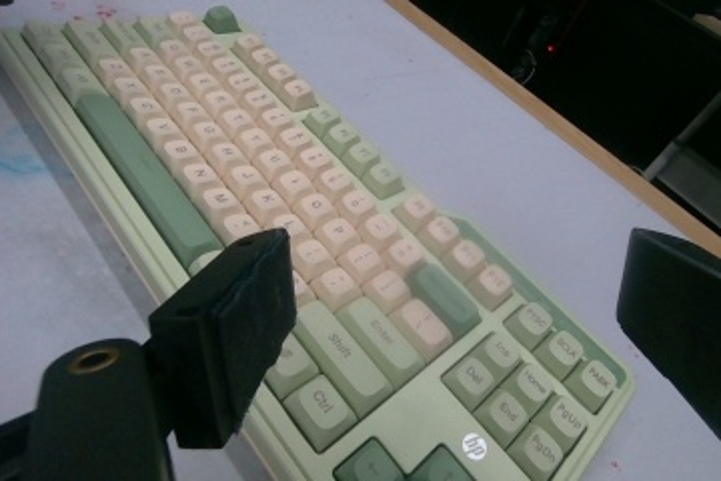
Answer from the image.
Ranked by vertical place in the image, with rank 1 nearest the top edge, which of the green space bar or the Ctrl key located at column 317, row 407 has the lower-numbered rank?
The green space bar.
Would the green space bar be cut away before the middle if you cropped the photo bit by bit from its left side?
Yes.
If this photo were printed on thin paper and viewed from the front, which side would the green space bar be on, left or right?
Left.
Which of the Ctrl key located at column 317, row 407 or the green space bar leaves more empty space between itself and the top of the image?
The Ctrl key.
